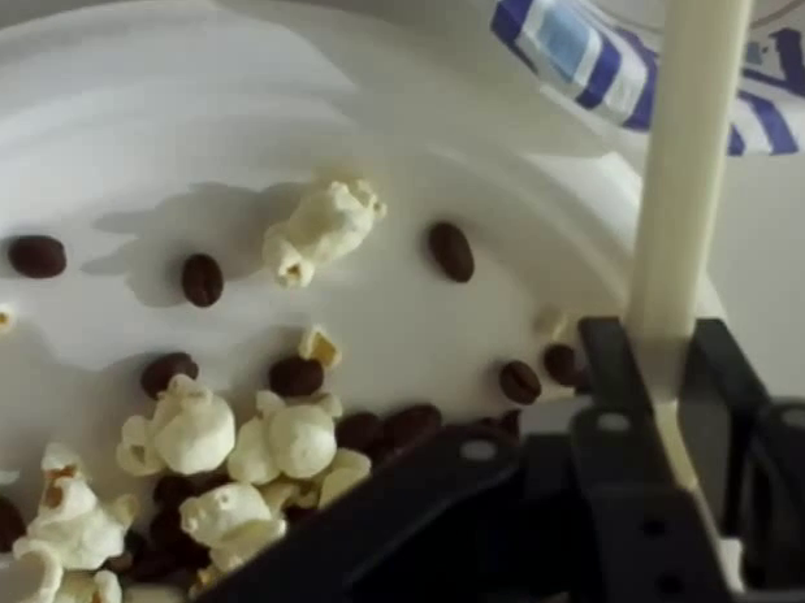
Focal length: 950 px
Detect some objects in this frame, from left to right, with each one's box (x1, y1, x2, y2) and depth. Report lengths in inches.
- brown coffee bean: [7, 235, 66, 279], 6.7 in
- brown coffee bean: [139, 352, 199, 399], 7.1 in
- popcorn piece: [179, 482, 273, 547], 6.8 in
- brown coffee bean: [181, 253, 224, 308], 7.1 in
- popcorn piece: [228, 417, 281, 485], 7.1 in
- popcorn piece: [263, 179, 386, 287], 7.1 in
- brown coffee bean: [268, 355, 324, 398], 7.5 in
- popcorn piece: [298, 325, 342, 370], 7.5 in
- brown coffee bean: [336, 412, 385, 454], 7.7 in
- brown coffee bean: [427, 221, 475, 283], 7.8 in
- brown coffee bean: [498, 360, 541, 405], 8.2 in

